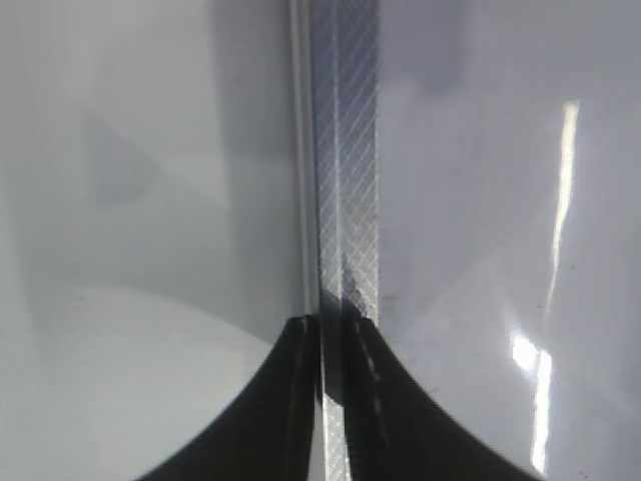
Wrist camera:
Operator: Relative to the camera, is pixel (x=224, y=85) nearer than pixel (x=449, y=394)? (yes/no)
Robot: yes
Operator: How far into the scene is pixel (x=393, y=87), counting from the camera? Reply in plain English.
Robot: The depth of pixel (x=393, y=87) is 11.7 cm.
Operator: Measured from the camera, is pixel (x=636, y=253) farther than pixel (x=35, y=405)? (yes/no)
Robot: yes
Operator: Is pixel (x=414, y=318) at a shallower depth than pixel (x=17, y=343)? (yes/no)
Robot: no
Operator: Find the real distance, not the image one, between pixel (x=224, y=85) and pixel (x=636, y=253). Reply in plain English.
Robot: A string stretched from pixel (x=224, y=85) to pixel (x=636, y=253) would measure 13.0 cm.
